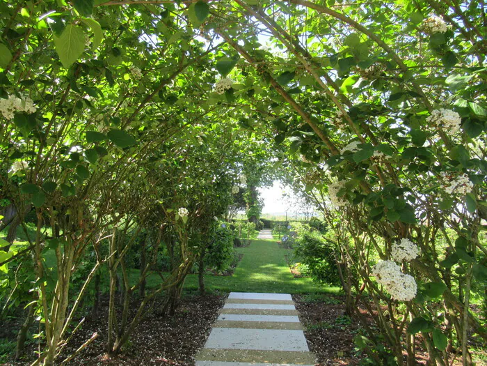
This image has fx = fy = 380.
Tell me the distance between the camera and the green leaf at <69, 44>. In centimetres, please. Return JSON.

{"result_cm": 70.7}

Between the surface at <320, 155> and the white flower cluster at <395, 280>, which is nearer the lens? Return JSON.

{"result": "white flower cluster at <395, 280>"}

depth from camera for the surface at <205, 77>
In centimetres, please. Return JSON.

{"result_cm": 133.9}

Camera-to-surface at <83, 8> range (centimetres)? Return JSON.

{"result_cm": 70.2}

